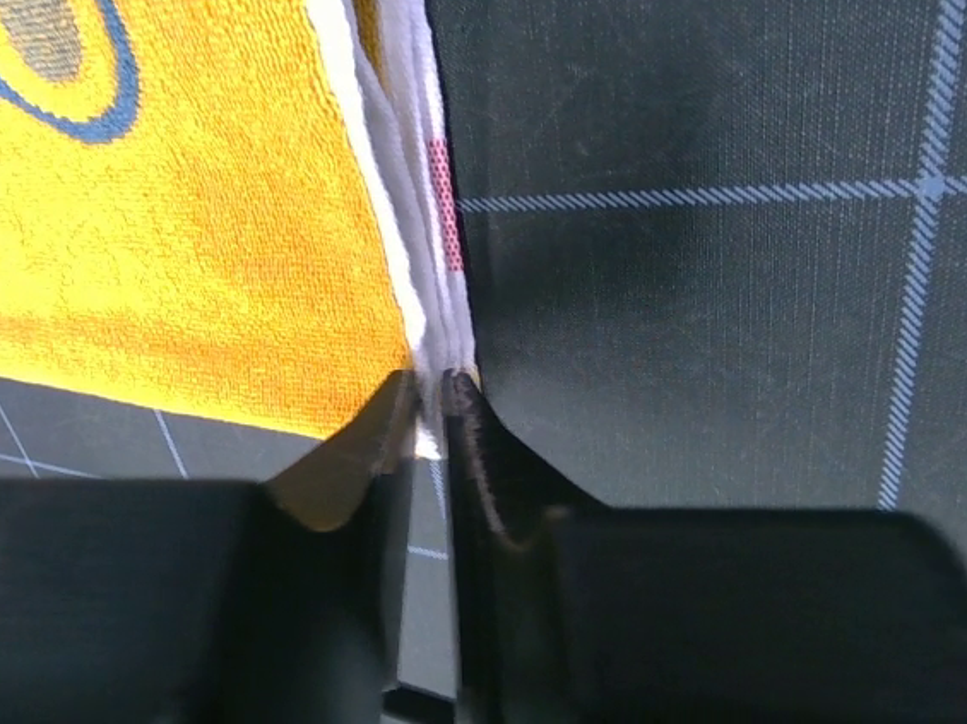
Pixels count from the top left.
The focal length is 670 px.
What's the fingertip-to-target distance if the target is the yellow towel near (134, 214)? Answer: 85 mm
